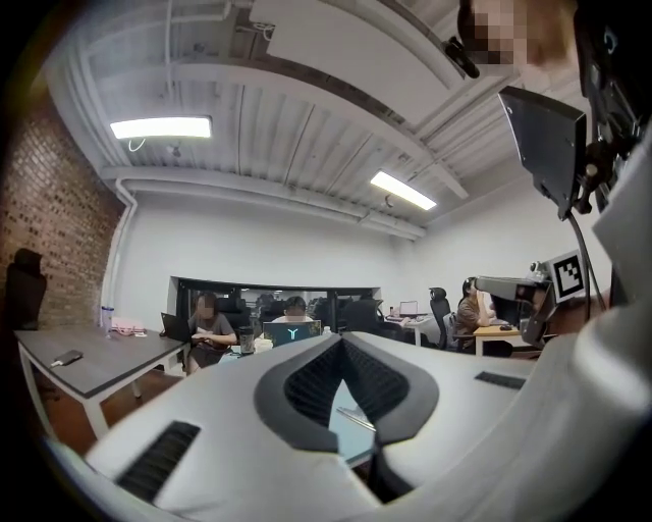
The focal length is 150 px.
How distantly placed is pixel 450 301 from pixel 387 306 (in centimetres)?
118.8

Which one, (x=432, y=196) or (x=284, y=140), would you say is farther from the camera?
(x=432, y=196)

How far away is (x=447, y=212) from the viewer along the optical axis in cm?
249.0

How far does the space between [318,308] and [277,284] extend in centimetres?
78.2

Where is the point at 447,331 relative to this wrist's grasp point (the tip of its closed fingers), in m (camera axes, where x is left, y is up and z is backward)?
(-1.228, -0.713, -1.177)

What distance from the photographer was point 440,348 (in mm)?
1293

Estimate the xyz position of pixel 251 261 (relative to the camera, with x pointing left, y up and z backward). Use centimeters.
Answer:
(113.0, -3.8, -207.2)

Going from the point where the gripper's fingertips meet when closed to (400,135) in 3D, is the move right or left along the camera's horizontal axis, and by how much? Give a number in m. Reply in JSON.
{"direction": "right", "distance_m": 0.687}

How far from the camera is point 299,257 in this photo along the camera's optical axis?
239.2 cm

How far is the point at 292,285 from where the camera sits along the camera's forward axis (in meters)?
2.258

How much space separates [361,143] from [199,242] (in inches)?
98.94

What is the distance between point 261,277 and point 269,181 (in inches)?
51.44

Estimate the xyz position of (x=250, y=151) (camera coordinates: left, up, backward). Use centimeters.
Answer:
(98.9, 134.0, -155.9)

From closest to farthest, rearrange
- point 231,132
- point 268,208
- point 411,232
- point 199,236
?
1. point 231,132
2. point 199,236
3. point 268,208
4. point 411,232

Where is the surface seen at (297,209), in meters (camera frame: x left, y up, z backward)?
(0.438, 0.686, -2.052)

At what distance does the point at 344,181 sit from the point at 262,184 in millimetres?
1210

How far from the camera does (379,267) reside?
303.7 cm

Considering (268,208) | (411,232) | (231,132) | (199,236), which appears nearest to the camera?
(231,132)

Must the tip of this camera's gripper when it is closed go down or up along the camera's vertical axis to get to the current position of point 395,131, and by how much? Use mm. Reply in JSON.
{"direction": "up", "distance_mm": 1271}

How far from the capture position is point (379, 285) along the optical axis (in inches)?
114.92

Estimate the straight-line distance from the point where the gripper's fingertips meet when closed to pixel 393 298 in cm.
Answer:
327.1

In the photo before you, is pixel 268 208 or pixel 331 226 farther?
pixel 331 226

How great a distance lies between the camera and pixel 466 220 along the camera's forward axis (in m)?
2.168

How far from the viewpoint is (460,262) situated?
2212 millimetres

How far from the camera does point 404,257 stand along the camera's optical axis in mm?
3205

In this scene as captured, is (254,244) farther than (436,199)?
No

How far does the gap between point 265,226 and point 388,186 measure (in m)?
1.829
